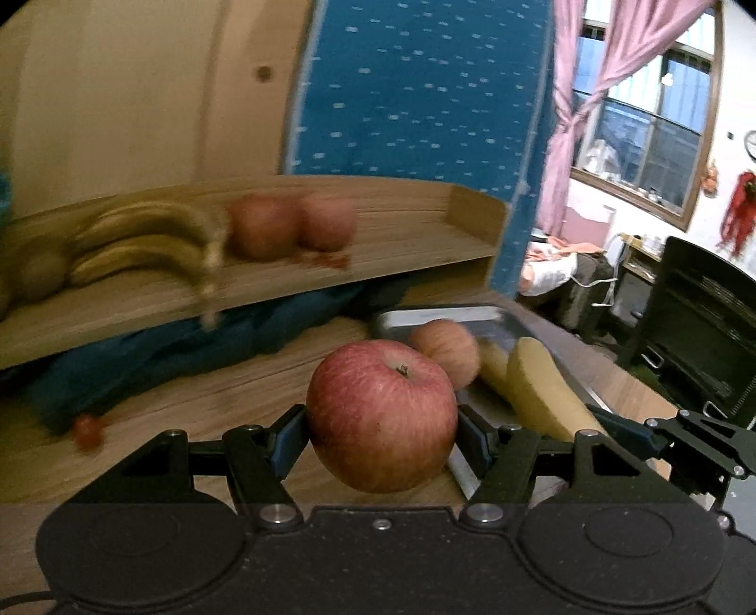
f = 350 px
how far away is the red apple seen at (382,406) from the camera in this shot
Give it in meters. Return JSON. Answer: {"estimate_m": 0.124}
To grasp the red apple seen at (382,406), what opening width is needed (meters)? Return JSON. Answer: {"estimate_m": 0.059}
